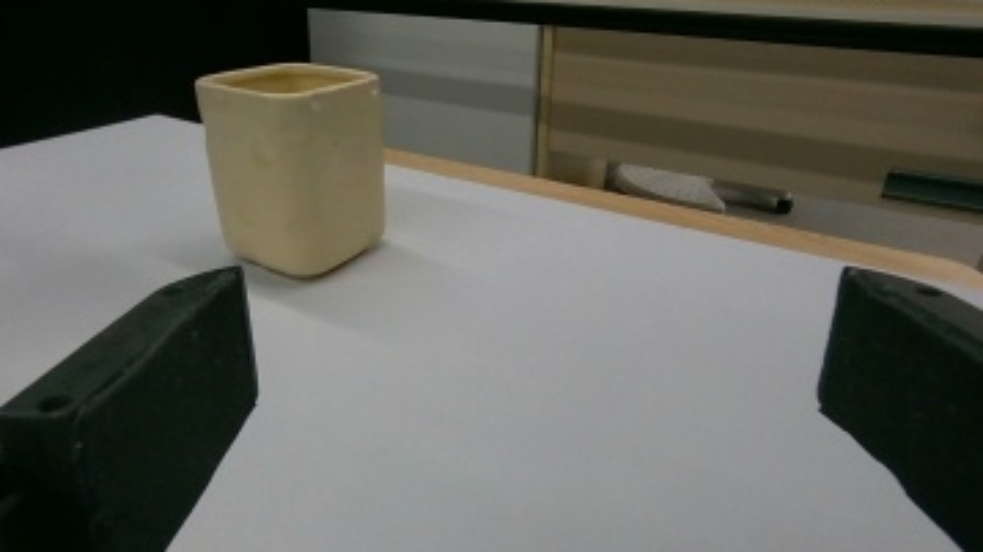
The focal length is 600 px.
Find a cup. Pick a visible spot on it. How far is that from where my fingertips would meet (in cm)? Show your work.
Where the fingertips would meet: at (529, 284), depth ≈ 11.2 cm
Cup: at (292, 168), depth ≈ 31.2 cm
Forward = object depth − fingertip depth = 31.2 − 11.2 = 20.0 cm
Right of the fingertips ≈ -10.8 cm
Down from the fingertips ≈ -4.9 cm
Straight-line distance = √(forward² + right² + down²) = √(20.0² + (-10.8)² + (-4.9)²) = 23.3 cm
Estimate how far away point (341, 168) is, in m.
0.334
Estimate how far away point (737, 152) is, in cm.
139.5
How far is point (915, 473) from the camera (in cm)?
8.0
